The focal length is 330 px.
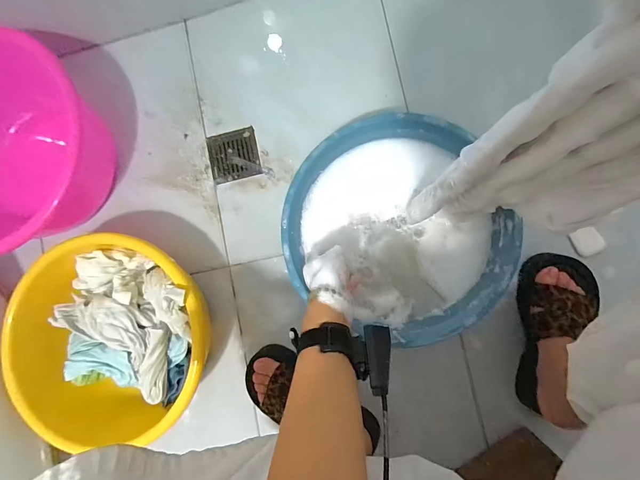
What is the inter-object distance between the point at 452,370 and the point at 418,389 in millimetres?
68

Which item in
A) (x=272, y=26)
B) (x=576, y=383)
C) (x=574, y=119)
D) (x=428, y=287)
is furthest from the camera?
(x=272, y=26)

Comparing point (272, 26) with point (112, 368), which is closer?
point (112, 368)

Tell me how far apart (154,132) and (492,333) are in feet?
2.45

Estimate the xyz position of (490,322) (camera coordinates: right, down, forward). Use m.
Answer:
(0.299, 0.145, 0.581)

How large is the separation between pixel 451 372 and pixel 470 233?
25.1cm

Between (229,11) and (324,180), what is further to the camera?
(229,11)

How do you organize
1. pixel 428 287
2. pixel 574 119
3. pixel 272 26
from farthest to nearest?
pixel 272 26 > pixel 428 287 > pixel 574 119

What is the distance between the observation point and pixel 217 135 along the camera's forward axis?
666 mm

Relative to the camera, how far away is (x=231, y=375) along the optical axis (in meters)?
0.62

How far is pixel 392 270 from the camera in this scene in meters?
0.55

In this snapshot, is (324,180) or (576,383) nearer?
(576,383)

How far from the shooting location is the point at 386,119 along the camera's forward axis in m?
0.51

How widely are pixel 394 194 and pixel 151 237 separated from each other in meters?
0.56

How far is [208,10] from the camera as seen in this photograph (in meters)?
0.68

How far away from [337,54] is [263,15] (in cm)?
16.2

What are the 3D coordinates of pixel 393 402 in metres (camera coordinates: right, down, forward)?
(0.124, 0.275, 0.558)

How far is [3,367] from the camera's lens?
52.8 centimetres

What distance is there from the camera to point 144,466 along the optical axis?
29.3cm

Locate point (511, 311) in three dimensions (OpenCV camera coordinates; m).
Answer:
(0.329, 0.123, 0.570)

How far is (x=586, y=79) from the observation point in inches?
6.56

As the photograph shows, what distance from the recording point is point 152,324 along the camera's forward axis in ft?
1.83

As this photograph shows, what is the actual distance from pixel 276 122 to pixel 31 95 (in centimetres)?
50.8
